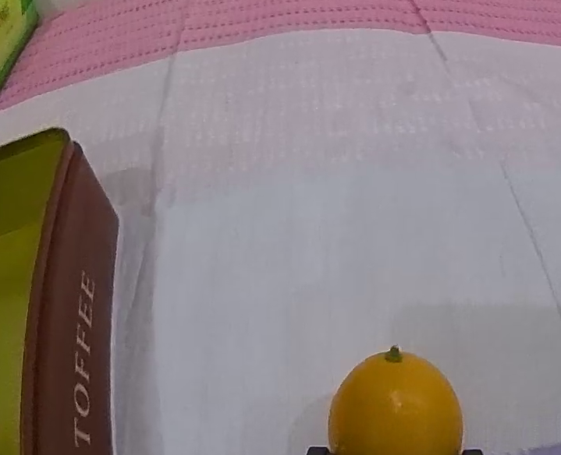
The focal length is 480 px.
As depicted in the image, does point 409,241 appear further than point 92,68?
No

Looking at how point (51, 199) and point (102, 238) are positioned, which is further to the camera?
point (102, 238)

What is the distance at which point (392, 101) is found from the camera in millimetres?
227

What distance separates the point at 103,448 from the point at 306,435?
0.219ft

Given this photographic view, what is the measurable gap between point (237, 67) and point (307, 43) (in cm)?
4.3

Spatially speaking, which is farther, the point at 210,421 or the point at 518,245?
the point at 518,245

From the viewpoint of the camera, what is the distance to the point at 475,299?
0.155m

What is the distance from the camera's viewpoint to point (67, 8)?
0.378 metres

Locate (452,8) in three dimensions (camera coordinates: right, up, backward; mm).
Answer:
(106, 158, -294)

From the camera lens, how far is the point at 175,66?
0.273m

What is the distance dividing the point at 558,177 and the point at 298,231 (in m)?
0.118

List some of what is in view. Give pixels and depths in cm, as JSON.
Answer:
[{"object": "orange", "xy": [392, 426], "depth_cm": 9.6}, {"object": "toffee tin", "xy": [65, 355], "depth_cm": 12.9}, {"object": "cloth", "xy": [349, 200], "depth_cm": 19.0}]

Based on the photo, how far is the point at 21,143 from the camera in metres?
0.173

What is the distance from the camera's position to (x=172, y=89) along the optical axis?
25.7 cm

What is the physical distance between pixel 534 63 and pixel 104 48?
27.9 centimetres

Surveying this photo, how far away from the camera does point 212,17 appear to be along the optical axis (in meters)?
0.312

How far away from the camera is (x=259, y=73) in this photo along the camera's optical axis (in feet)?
0.834

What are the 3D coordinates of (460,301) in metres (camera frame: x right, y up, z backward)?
(0.062, -0.025, -0.156)
